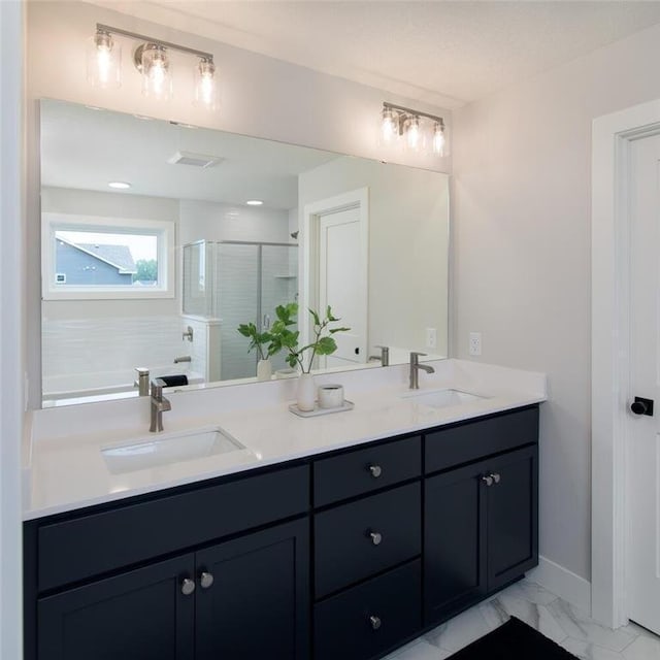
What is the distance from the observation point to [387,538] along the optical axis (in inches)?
65.4

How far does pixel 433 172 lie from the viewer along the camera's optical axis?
2518 mm

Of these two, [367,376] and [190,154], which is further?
[367,376]

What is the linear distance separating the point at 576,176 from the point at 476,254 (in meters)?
0.59

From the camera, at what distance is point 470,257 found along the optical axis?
2.49m

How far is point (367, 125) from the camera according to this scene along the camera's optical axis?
2250mm

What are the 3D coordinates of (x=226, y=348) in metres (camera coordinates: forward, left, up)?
(1.95, 0.43, -0.07)

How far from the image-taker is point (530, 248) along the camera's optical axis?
2205 mm

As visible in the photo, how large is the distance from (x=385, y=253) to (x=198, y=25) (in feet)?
4.19

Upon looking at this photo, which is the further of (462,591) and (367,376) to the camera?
(367,376)

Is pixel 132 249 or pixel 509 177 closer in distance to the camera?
pixel 132 249

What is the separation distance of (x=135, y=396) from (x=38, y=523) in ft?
2.25

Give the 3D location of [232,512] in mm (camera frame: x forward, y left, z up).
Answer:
(1324, 272, -509)

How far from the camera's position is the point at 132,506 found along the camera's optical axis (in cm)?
118

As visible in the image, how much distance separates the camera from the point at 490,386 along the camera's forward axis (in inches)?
94.6

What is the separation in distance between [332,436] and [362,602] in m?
0.57

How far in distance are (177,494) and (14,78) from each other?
100cm

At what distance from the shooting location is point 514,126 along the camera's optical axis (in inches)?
89.0

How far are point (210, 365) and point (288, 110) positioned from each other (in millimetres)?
1122

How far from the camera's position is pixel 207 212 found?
192cm

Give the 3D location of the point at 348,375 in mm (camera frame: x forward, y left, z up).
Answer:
(2268, -86, -220)
